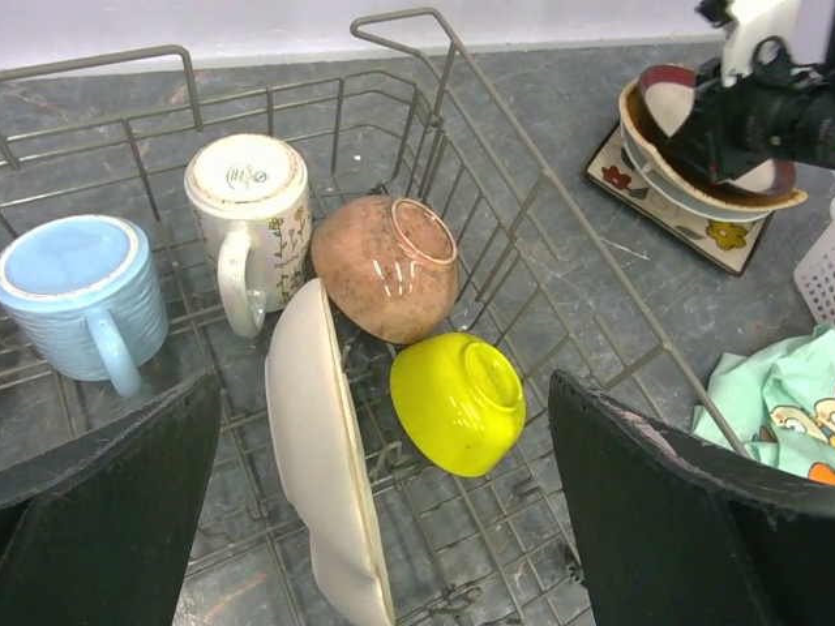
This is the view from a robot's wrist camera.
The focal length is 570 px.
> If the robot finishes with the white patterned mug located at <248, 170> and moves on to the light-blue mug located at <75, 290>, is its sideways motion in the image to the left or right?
left
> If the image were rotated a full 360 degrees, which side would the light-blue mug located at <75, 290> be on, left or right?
left
